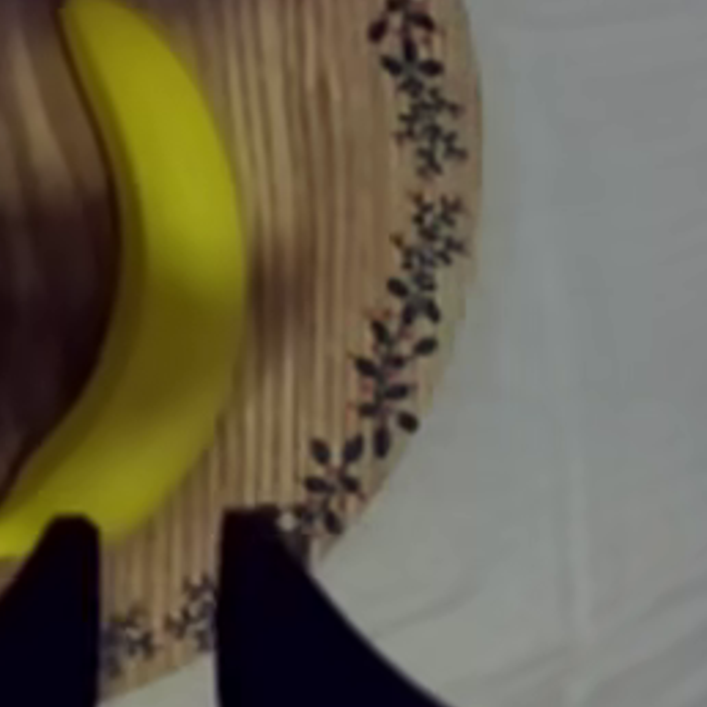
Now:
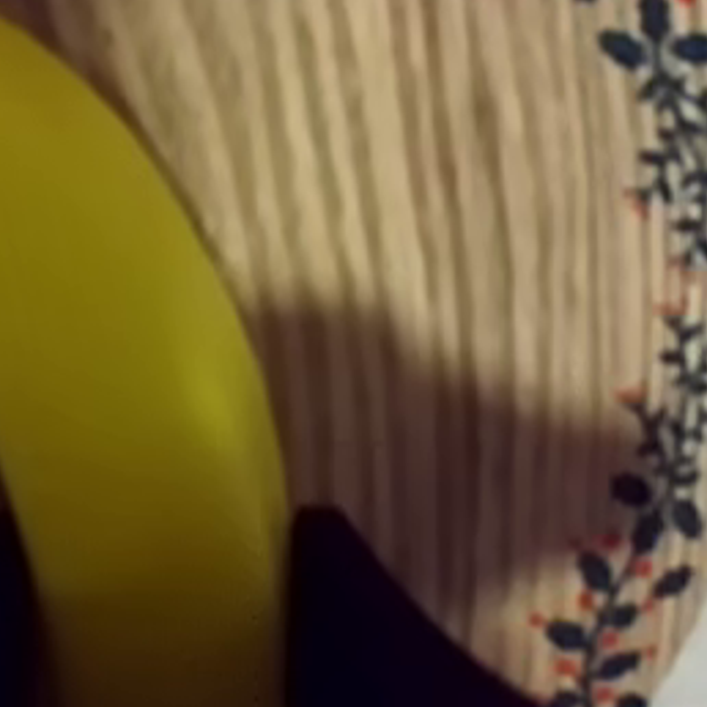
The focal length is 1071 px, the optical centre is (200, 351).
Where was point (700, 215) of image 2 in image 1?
[430, 147]
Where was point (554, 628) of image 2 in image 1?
[359, 362]
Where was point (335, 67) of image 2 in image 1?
[255, 63]
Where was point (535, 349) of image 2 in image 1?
[345, 206]
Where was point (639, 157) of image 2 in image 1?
[399, 117]
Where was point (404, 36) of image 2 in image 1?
[287, 52]
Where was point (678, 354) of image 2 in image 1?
[420, 218]
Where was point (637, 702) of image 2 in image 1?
[410, 420]
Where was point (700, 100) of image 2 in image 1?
[431, 92]
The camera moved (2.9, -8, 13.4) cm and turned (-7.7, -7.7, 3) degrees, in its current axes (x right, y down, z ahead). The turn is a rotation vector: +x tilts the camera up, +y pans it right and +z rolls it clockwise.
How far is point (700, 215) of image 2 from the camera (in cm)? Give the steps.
In image 1: (430, 147)
Lens distortion: too large to triangulate
Depth by eye ≈ 13.4 cm
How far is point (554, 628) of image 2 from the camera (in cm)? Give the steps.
In image 1: (359, 362)
Lens distortion: too large to triangulate
Depth by eye ≈ 14.8 cm
